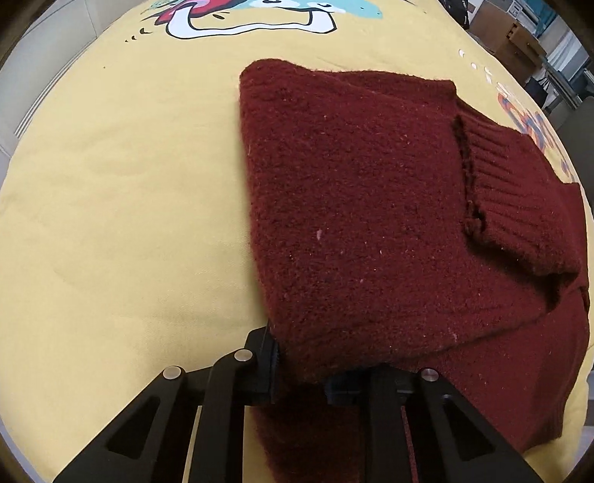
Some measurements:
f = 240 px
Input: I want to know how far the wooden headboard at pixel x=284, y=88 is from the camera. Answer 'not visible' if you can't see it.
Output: not visible
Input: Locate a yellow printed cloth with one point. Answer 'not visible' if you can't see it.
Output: x=118, y=205
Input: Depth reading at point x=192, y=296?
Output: 10.8 cm
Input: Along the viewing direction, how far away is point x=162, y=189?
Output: 12.1 cm
